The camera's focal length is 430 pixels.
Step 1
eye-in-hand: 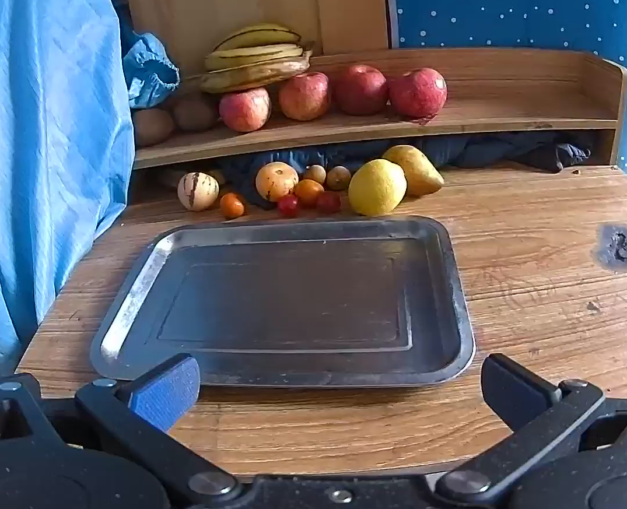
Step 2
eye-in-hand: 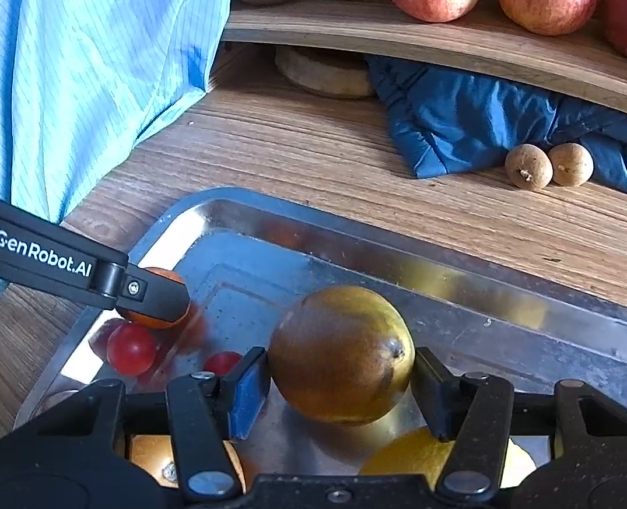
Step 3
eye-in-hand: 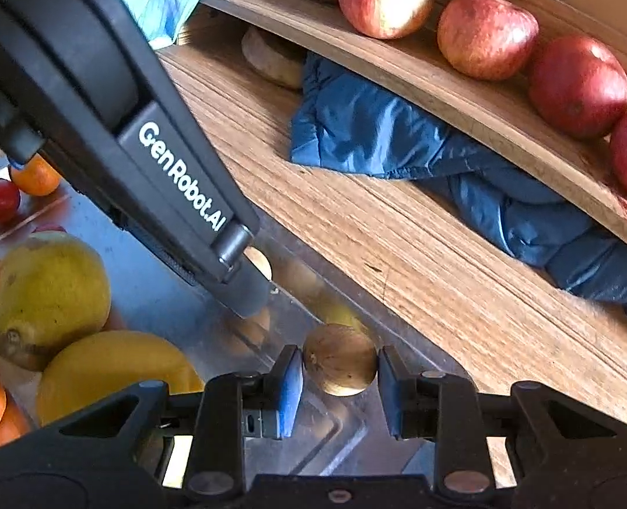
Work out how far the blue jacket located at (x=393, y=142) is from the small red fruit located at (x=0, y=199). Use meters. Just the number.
0.241

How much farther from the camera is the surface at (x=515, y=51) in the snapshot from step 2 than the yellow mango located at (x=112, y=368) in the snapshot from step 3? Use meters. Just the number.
0.092

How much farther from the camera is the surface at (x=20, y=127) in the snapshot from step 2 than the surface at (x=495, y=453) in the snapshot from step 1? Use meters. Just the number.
0.158

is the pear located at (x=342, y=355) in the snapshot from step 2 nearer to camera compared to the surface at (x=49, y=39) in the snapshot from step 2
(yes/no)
Yes

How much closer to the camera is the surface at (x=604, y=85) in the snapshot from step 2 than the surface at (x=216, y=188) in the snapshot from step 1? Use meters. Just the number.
0.311

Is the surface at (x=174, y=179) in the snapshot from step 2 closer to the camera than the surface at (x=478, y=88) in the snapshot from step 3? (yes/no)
No

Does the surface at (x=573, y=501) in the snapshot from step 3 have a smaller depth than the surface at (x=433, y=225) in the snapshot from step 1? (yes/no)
Yes

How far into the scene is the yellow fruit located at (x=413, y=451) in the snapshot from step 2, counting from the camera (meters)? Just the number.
0.114

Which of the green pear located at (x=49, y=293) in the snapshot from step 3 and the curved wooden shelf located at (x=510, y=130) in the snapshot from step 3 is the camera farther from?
curved wooden shelf

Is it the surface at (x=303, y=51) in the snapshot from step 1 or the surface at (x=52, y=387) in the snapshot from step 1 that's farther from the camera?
surface at (x=303, y=51) in the snapshot from step 1

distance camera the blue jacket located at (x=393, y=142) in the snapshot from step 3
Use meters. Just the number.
0.266

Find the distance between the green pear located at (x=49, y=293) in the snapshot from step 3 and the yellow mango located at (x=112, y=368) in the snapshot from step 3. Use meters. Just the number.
0.039

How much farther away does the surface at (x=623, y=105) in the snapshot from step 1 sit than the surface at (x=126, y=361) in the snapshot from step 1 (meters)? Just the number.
0.105

